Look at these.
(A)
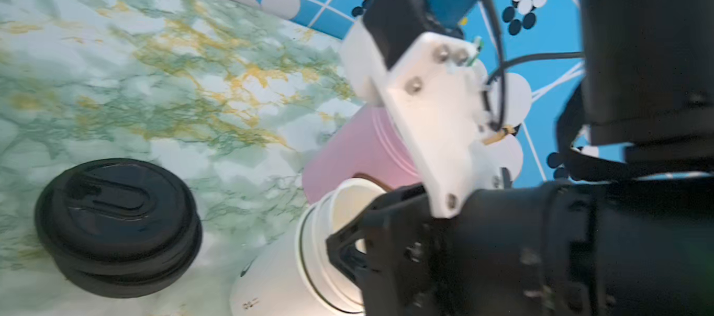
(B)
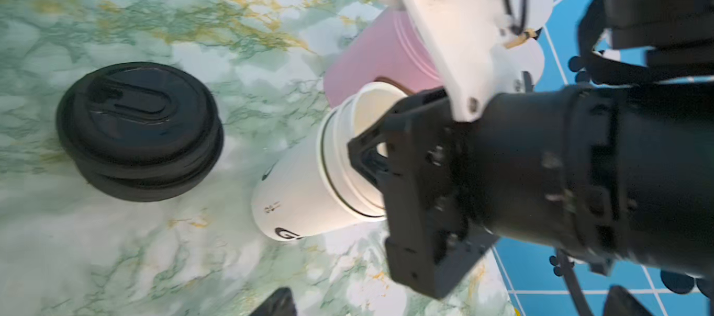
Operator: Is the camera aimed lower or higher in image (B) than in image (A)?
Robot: lower
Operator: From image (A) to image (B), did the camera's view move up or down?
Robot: down
